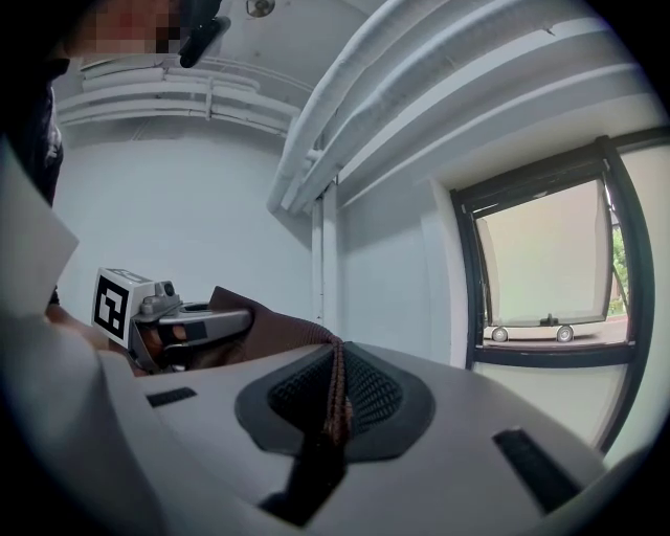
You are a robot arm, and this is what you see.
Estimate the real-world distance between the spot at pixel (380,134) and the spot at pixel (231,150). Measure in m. approx. 1.420 metres
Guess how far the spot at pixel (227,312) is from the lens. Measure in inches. approx. 5.8 inches
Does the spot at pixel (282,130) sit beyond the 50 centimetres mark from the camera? yes
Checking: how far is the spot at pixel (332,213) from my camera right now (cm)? approx. 104.3 centimetres
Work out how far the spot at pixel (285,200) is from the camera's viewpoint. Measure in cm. approx. 137.7 centimetres
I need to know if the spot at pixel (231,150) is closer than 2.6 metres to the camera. yes
